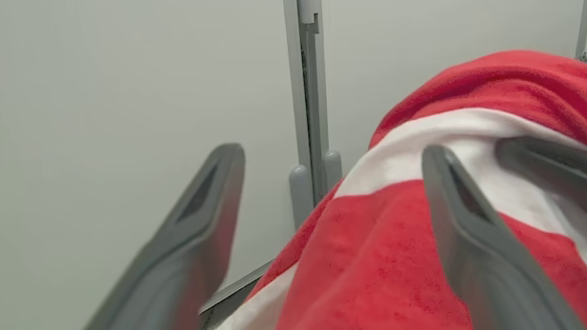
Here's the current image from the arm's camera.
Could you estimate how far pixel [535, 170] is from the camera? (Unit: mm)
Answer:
130 millimetres.
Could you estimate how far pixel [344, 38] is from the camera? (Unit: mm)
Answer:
800 millimetres.
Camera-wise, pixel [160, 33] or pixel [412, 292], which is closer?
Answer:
Pixel [412, 292].
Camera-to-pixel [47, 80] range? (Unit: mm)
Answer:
561 millimetres.
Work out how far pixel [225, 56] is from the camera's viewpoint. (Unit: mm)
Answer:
682 millimetres.
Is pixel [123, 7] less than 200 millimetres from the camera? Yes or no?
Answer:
No.
